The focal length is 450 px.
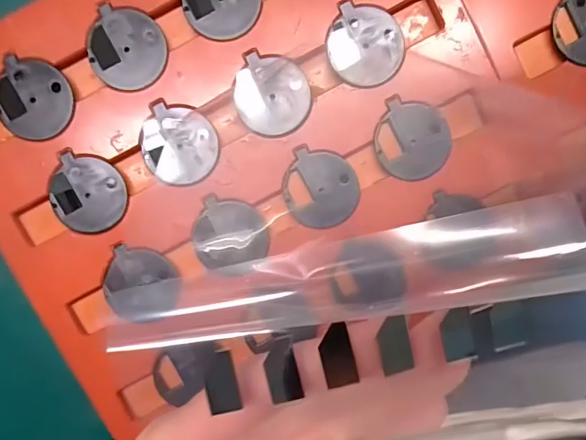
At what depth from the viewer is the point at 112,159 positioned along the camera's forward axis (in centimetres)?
17.7

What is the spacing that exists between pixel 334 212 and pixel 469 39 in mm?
84

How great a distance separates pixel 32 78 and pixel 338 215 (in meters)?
0.127

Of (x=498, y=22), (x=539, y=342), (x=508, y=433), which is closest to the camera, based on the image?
(x=498, y=22)

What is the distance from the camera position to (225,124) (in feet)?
0.579

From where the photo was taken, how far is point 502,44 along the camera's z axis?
0.175m

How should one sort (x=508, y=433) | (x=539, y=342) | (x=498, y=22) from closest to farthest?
(x=498, y=22), (x=508, y=433), (x=539, y=342)

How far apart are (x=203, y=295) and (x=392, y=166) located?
91mm

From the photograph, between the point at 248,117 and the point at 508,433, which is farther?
the point at 508,433

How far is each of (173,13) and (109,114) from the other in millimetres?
46

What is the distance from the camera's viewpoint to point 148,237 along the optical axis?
0.178 meters

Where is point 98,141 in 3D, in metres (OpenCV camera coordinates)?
(-0.075, -0.030, 0.177)

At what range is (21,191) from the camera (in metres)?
0.177

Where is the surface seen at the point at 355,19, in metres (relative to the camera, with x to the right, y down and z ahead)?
(0.024, -0.076, 0.176)

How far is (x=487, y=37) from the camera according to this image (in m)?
0.175

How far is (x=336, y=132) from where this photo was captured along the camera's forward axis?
0.177 metres

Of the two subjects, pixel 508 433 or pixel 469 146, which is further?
pixel 508 433

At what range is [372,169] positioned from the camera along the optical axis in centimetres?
18.0

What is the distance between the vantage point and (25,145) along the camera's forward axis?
0.579 ft

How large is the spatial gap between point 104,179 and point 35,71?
0.047 m

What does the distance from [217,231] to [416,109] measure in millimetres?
91

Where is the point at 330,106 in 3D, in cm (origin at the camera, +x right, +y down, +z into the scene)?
(1.5, -4.3, 17.6)
